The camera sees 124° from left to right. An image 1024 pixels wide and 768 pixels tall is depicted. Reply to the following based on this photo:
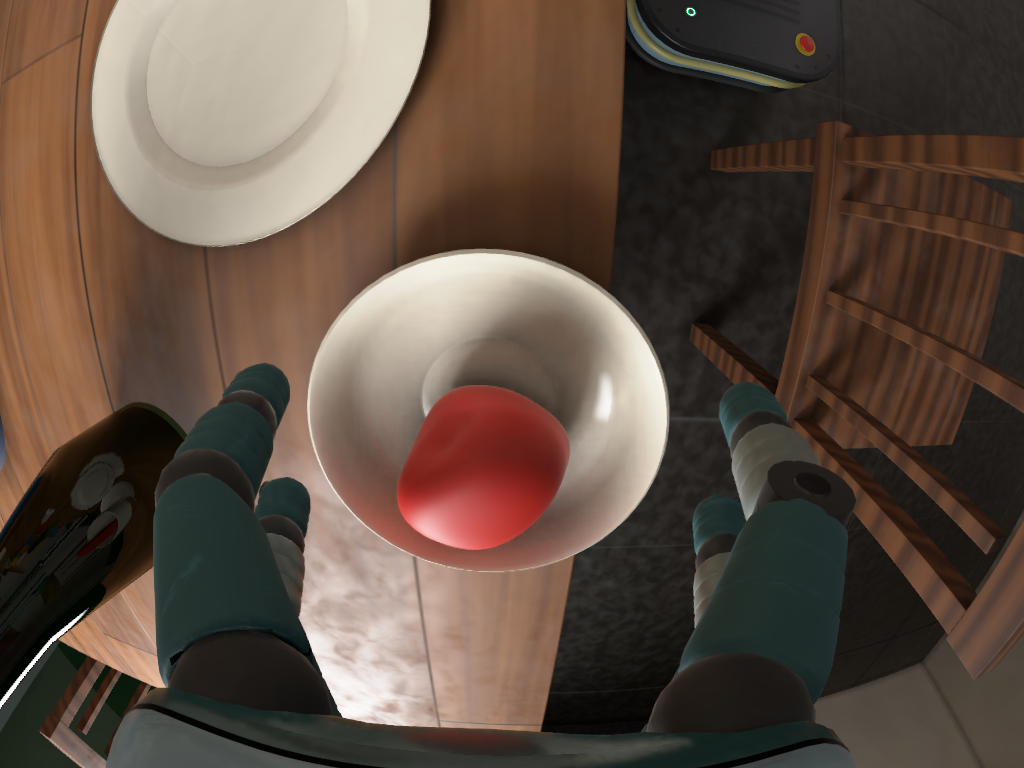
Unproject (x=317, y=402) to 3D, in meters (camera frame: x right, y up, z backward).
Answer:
(-0.102, -0.010, -0.234)

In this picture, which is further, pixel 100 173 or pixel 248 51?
pixel 100 173

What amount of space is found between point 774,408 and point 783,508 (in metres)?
0.04

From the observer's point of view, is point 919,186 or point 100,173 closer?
point 100,173

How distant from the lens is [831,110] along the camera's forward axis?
0.86 meters

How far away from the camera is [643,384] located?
23.9cm

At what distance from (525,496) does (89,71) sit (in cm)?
41.3

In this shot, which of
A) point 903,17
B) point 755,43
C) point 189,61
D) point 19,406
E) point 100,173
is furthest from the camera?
point 903,17

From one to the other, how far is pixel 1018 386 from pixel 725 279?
2.787 ft

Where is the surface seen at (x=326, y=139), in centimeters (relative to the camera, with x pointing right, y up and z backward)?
(-9.7, 12.7, -21.1)

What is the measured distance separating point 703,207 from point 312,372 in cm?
101.7

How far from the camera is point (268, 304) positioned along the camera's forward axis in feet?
0.85

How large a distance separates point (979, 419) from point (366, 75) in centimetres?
217.6

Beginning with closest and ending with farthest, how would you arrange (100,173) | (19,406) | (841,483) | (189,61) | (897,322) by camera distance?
(841,483) → (189,61) → (100,173) → (19,406) → (897,322)

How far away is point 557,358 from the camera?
26.3 cm

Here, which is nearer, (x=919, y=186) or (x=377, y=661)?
(x=377, y=661)

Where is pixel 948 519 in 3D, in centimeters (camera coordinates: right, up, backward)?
(193.5, -60.1, -140.1)

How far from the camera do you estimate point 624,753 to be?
0.099ft

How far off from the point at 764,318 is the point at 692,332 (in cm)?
21.1

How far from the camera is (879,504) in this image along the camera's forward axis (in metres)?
0.42

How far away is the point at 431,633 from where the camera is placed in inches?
14.78

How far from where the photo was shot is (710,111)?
89.1 centimetres

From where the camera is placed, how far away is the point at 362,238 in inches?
9.69
